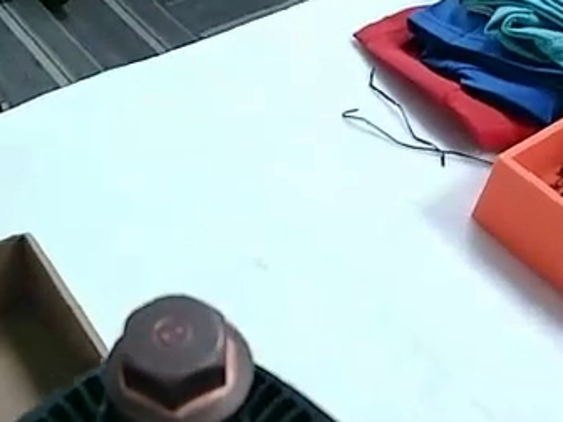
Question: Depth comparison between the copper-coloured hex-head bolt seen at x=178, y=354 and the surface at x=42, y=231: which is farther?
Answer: surface at x=42, y=231

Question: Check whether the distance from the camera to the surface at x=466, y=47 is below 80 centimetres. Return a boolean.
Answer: True

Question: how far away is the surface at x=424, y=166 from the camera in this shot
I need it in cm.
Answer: 51.5

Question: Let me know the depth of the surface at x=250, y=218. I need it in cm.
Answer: 46.6

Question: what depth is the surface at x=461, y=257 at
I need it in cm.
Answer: 45.5

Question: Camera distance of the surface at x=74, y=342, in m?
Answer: 0.364

